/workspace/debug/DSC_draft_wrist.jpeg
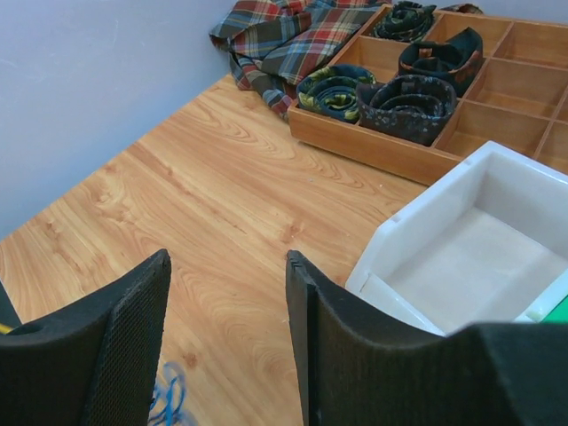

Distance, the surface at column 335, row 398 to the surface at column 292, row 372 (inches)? 11.3 inches
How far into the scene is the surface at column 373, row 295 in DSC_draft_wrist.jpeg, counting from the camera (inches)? 13.0 inches
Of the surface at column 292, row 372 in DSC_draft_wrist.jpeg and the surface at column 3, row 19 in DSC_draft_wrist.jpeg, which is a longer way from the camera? the surface at column 3, row 19 in DSC_draft_wrist.jpeg
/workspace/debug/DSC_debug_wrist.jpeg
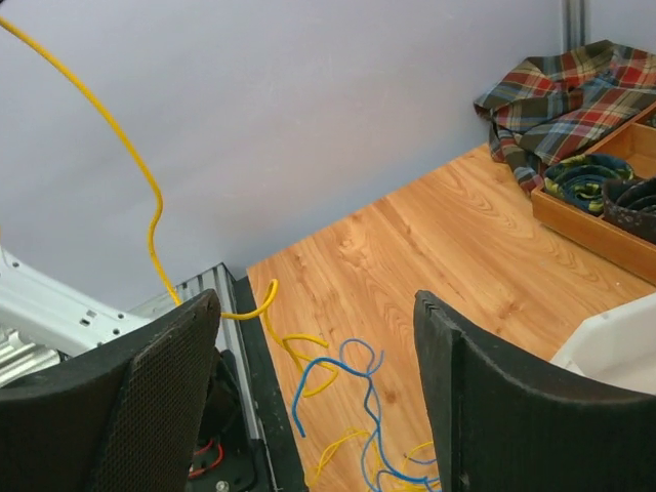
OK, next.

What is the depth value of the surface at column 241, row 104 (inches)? 25.8 inches
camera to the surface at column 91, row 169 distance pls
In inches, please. 25.3 inches
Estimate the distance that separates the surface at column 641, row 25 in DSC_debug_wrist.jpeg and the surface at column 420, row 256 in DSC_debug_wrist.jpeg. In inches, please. 19.1 inches
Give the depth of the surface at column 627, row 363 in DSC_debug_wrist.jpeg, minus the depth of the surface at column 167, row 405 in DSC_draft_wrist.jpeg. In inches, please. 3.1 inches
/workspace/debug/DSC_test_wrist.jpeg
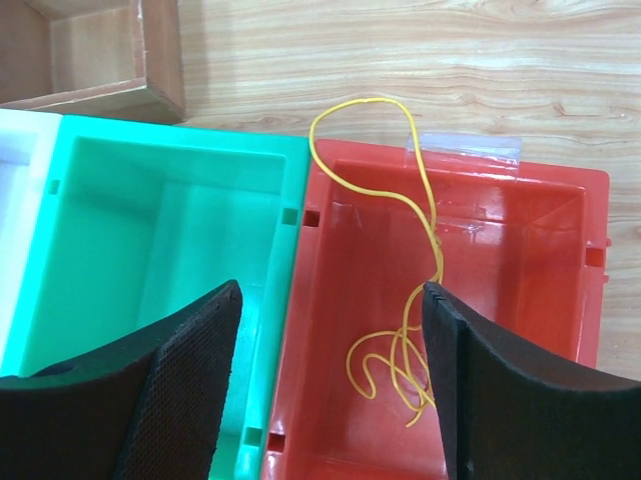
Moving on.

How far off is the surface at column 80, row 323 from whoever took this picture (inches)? 8.8 inches
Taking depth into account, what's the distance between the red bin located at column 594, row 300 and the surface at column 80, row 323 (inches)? 9.2 inches
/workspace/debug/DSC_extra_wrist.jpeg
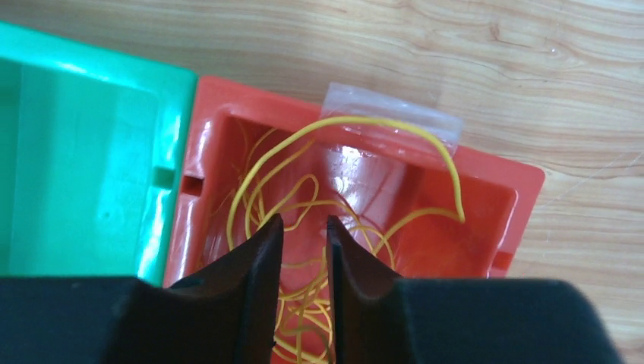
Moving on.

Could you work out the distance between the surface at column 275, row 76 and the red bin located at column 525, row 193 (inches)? 5.0 inches
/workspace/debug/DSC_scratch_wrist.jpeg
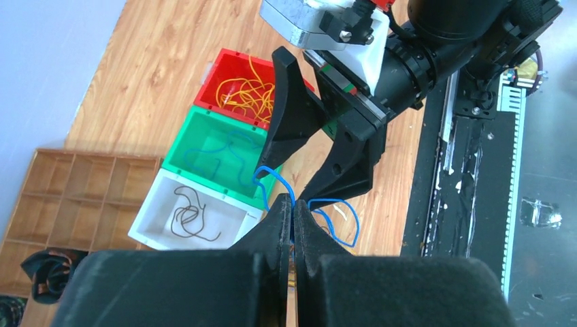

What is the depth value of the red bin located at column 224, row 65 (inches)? 21.4 inches
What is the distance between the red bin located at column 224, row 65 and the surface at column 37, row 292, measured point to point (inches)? 19.3 inches
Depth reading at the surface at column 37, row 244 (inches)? 19.9 inches
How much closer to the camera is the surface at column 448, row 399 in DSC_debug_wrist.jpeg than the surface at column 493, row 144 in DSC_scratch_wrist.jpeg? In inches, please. 16.0 inches
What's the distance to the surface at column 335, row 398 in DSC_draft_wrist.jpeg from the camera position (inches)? 2.8 inches
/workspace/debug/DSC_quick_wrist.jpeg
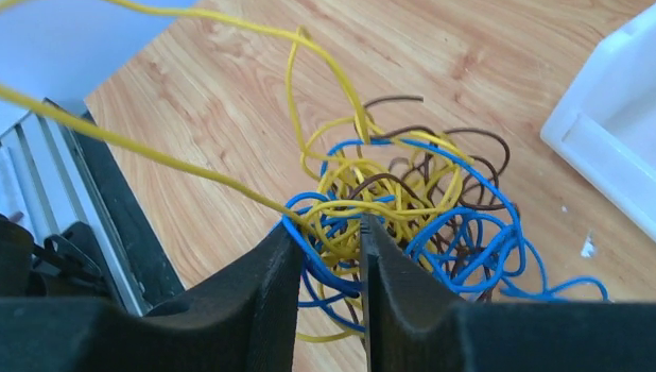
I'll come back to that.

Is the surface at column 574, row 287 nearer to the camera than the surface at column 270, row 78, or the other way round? the surface at column 574, row 287
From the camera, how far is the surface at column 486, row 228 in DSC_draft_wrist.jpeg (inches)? 15.5 inches
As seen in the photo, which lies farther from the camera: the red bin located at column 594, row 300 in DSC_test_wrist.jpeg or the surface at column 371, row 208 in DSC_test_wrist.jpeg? the surface at column 371, row 208 in DSC_test_wrist.jpeg
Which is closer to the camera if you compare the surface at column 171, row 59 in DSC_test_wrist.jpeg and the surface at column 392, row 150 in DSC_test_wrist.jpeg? the surface at column 392, row 150 in DSC_test_wrist.jpeg
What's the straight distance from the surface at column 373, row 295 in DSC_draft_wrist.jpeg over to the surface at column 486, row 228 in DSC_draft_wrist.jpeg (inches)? 5.9 inches
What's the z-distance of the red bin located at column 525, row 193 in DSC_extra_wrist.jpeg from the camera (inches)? 4.4 inches
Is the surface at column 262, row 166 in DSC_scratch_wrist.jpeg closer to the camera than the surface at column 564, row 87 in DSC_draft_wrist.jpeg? yes
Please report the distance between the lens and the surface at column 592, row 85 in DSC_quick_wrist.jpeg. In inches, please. 9.7 inches
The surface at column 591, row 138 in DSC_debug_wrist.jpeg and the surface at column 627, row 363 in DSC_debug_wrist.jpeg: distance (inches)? 12.8 inches
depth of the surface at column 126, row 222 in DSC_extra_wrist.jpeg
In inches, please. 7.4 inches
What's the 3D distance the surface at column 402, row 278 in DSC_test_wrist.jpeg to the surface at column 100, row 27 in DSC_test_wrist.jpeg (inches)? 10.3 inches
